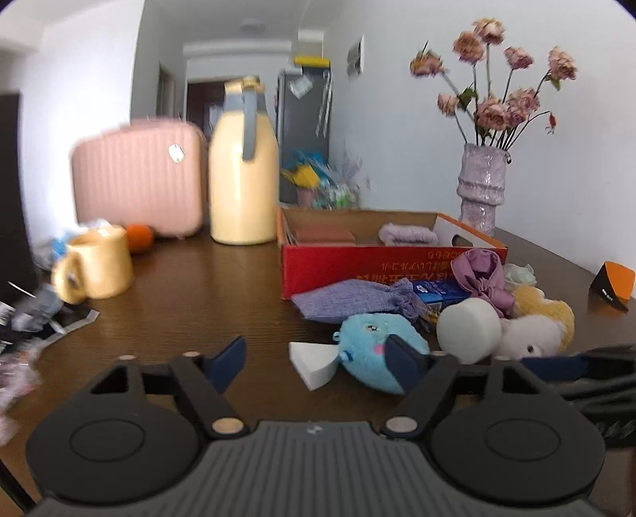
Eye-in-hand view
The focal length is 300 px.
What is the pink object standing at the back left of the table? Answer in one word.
Suitcase
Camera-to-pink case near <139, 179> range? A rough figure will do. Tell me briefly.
Maybe 19 in.
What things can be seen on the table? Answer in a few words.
Case, jug, mug, box, vase, cloths, plush toys
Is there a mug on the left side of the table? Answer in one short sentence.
Yes, there is a mug on the left side.
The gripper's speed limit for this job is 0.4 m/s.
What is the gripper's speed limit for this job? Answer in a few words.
0.4 m/s
